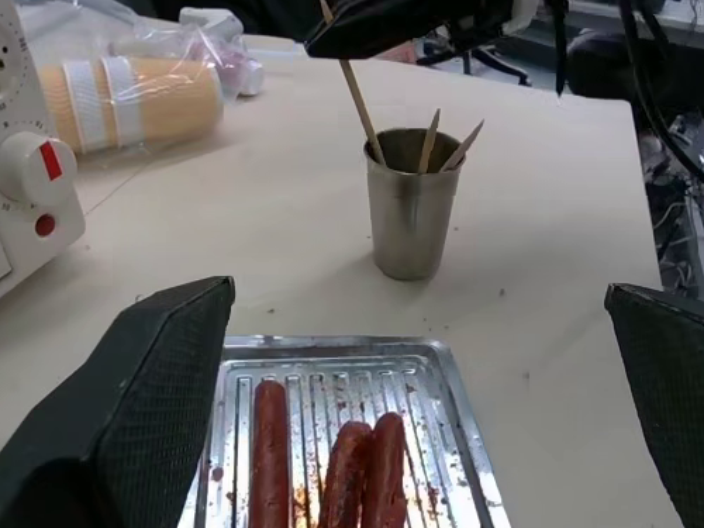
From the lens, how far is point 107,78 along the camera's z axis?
1.407 feet

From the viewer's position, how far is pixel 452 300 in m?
0.35

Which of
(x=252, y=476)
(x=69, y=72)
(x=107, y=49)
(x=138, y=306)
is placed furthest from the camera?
(x=107, y=49)

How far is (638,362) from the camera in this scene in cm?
8.8

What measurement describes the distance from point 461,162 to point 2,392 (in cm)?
27.5

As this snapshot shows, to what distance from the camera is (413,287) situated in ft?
1.17

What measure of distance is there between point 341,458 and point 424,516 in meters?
0.04

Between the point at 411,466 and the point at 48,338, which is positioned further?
the point at 48,338

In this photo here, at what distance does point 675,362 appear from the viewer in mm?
76

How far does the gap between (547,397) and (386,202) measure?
14.2cm

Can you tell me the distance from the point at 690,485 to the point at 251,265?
32.2 cm

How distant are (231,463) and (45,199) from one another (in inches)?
6.47

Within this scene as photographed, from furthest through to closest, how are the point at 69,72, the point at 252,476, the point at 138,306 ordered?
the point at 69,72 > the point at 252,476 > the point at 138,306

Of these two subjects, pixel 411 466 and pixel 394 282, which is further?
pixel 394 282

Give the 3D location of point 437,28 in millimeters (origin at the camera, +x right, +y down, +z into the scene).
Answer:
(45, -125, 291)

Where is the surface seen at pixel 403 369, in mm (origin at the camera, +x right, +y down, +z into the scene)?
(28, 57, 298)

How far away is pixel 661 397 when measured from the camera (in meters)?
0.08

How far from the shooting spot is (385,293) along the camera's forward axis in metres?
0.35

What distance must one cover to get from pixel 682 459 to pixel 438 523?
0.573 ft

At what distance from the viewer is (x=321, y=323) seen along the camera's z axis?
1.080ft

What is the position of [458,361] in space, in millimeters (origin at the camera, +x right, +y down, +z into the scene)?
(59, 55, 307)

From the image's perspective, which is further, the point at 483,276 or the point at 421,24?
the point at 483,276

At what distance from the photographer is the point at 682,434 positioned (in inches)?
2.90
